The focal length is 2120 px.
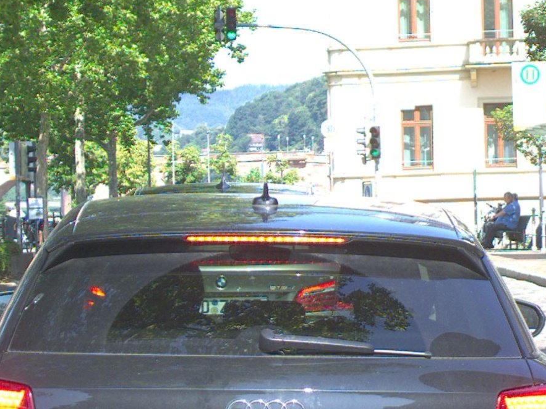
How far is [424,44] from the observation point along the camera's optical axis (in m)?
68.9

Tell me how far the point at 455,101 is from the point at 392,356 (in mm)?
63603

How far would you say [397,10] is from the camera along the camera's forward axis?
6907cm

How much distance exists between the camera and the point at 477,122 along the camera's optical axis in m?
68.7

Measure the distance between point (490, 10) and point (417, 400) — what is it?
6434 cm

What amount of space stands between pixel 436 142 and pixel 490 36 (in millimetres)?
3828

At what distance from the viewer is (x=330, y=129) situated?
69.2 m

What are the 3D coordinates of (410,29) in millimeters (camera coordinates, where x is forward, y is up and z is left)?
(69068, 5653, -4473)

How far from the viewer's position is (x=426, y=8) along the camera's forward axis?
6910 centimetres

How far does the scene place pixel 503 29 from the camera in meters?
68.7

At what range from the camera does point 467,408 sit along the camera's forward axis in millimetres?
4906

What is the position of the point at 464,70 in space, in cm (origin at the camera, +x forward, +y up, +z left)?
(6872, 434, -619)

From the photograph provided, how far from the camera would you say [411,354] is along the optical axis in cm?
530

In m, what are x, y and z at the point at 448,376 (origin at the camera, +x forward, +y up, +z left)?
(5.06, -0.41, -0.42)

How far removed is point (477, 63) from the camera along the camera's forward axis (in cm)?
6865
